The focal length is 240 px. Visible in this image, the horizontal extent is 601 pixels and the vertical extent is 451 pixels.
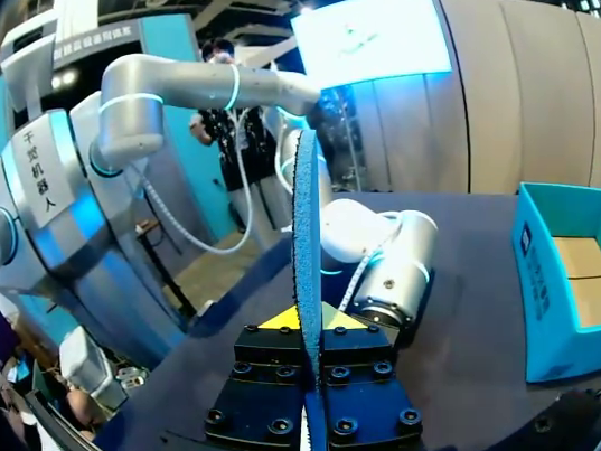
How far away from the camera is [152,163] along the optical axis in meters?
1.93

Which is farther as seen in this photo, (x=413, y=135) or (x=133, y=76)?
(x=413, y=135)

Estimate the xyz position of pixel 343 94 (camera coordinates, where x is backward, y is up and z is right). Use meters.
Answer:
(-1.824, 1.152, 0.364)

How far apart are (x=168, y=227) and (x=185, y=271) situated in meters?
0.49

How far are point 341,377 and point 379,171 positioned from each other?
223.0 cm

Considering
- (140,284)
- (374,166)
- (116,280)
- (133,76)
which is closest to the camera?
(133,76)

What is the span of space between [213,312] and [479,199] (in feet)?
2.62

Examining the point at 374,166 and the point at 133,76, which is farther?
the point at 374,166

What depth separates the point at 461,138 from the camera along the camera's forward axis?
132.8 centimetres

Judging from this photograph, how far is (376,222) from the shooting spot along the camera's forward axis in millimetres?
351

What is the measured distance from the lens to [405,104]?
1.52m

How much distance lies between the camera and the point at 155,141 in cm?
31.3

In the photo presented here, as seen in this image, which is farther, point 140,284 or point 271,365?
point 140,284

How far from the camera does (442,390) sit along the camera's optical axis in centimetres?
22.3

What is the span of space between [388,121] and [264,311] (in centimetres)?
182.5

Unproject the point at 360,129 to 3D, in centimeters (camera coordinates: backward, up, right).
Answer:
(-198.9, 88.4, 55.0)

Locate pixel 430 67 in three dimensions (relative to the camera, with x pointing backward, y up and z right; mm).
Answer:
(-1094, 1016, 825)

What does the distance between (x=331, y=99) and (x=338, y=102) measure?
69 mm

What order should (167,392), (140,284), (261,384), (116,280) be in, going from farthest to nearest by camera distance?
(140,284) → (116,280) → (167,392) → (261,384)

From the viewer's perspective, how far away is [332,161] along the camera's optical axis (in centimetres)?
220.3

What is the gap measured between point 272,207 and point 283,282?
846mm

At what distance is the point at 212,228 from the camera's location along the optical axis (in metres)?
2.55

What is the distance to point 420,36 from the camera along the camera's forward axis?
3.233 ft
